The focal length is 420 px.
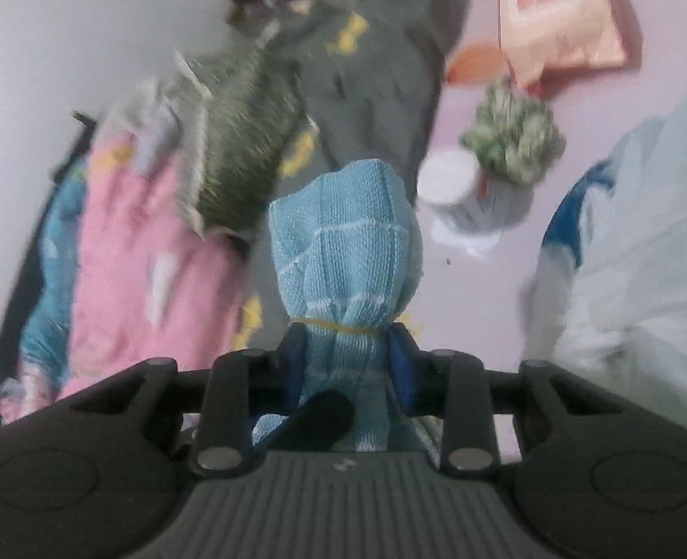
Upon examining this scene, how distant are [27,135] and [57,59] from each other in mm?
463

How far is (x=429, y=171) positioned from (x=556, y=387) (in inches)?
9.66

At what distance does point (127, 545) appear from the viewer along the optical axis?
0.040 meters

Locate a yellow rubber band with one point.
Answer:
(338,326)

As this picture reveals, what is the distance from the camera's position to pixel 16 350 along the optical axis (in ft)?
5.090

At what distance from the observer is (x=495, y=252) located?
0.309m

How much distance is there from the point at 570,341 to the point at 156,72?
8.492ft

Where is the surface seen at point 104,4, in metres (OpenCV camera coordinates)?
(-1.419, -1.563, 1.823)

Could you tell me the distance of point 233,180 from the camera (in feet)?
1.706

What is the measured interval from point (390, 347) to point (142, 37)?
2.657m

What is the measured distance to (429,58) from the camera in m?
0.399

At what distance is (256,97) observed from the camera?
600 millimetres

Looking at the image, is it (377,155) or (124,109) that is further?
(124,109)

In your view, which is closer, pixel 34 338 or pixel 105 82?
pixel 34 338

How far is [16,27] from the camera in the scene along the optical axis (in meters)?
1.520

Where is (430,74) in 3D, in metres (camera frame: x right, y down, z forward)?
(0.091, -0.210, 0.397)

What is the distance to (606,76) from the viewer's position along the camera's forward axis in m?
0.274

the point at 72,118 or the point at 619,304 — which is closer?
the point at 619,304
